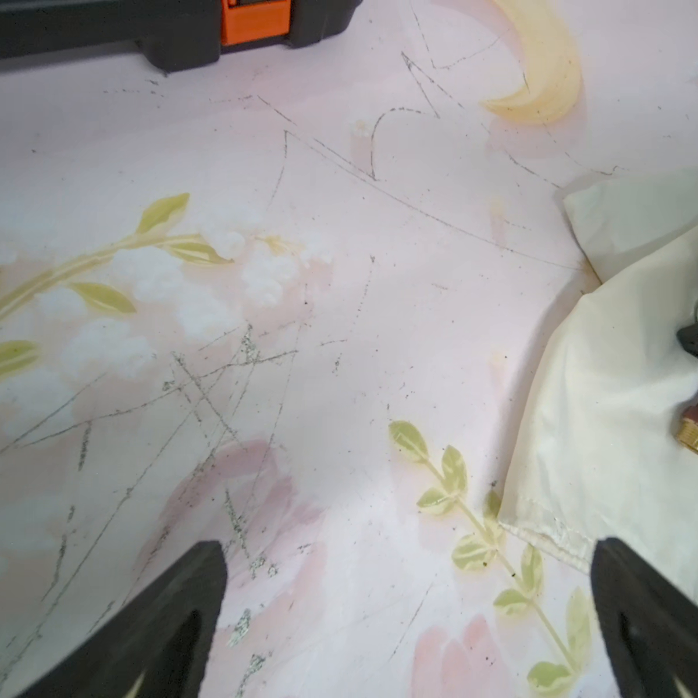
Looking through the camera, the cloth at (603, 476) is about 24.8 cm away.
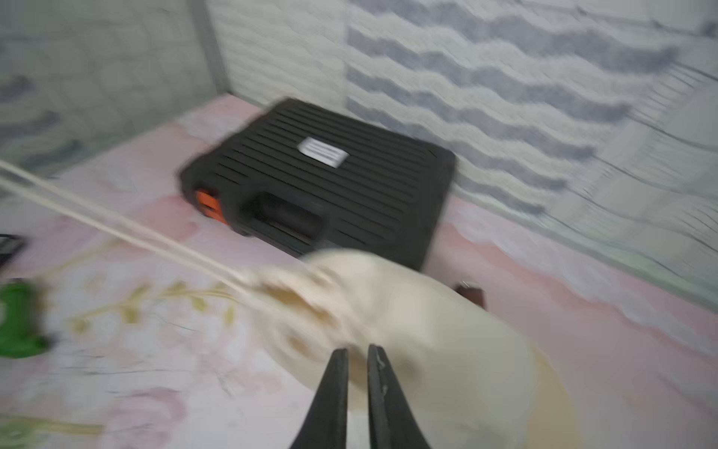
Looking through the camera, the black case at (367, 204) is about 33.4 cm away.
